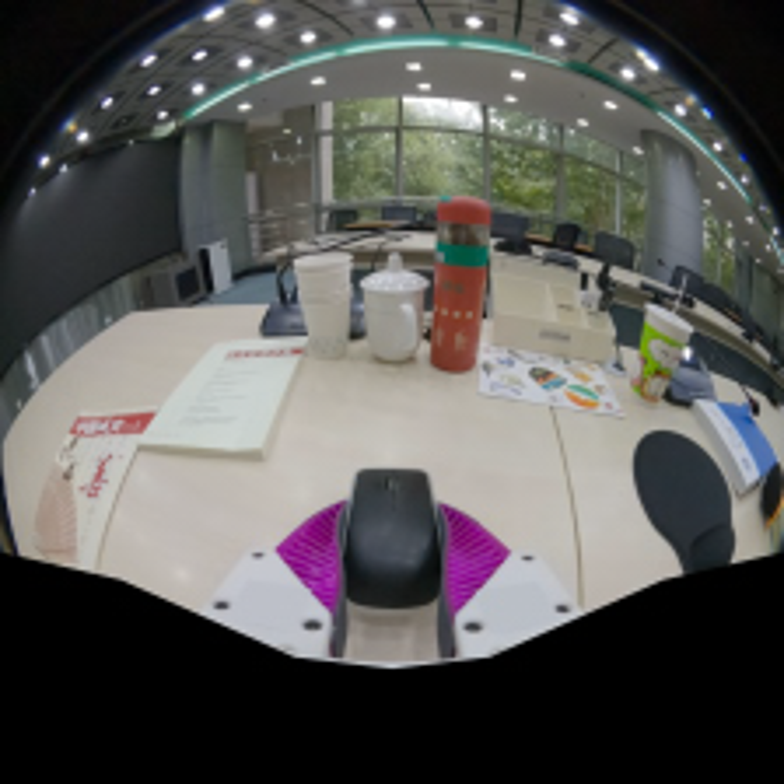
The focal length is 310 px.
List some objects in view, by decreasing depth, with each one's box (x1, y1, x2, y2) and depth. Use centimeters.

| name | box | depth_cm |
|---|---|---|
| black office chair | [326, 210, 357, 231] | 406.6 |
| black office chair | [382, 203, 416, 224] | 369.4 |
| black office chair | [553, 224, 581, 252] | 219.1 |
| black office chair | [595, 231, 634, 270] | 218.1 |
| beige box | [490, 259, 616, 364] | 46.0 |
| white paper cup | [301, 298, 350, 360] | 40.3 |
| sticker sheet | [480, 343, 623, 416] | 39.7 |
| white lidded mug | [360, 252, 430, 360] | 35.7 |
| white paper document | [140, 336, 308, 458] | 33.4 |
| red thermos bottle | [430, 196, 490, 371] | 29.8 |

